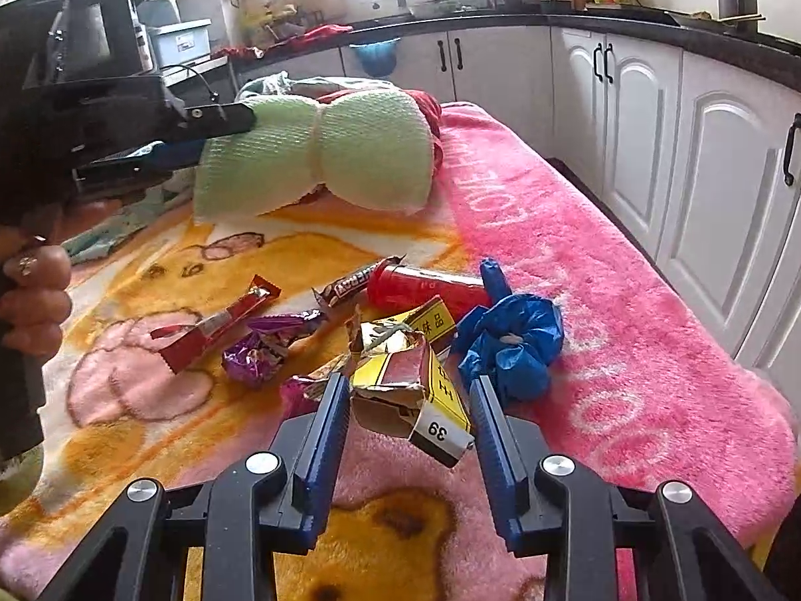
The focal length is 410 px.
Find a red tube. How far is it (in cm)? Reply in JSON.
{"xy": [396, 286], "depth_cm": 28.2}
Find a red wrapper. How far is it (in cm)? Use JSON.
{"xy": [182, 352], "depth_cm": 26.9}
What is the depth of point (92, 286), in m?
0.40
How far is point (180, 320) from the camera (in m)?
0.32
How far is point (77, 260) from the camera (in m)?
0.47
